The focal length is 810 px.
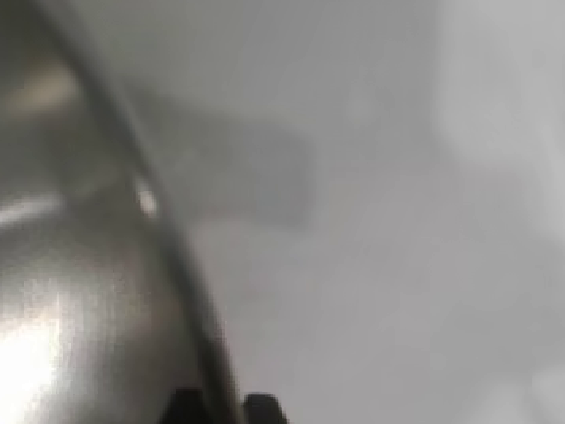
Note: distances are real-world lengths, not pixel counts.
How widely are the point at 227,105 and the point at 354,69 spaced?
2.5 cm

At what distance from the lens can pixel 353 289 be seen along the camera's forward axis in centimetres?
16.7

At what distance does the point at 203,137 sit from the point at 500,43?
5.8cm

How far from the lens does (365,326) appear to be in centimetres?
16.9

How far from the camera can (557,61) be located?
6.11 inches

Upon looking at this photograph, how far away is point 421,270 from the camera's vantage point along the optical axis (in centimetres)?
16.6

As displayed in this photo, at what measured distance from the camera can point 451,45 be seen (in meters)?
0.155

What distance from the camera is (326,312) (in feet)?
0.554

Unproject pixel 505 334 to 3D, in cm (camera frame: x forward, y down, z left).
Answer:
(16.9, 2.5, -4.5)

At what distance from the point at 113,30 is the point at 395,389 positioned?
0.093 meters

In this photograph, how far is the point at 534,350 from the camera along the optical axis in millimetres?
170

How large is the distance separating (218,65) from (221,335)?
0.184ft

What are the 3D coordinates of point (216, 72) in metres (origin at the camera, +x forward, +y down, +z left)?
(0.157, -0.027, 0.013)

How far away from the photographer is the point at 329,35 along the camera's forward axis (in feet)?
0.508

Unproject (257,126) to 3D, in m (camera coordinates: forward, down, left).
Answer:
(0.159, -0.017, 0.005)

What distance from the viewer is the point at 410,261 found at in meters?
0.165

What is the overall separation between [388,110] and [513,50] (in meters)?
0.025
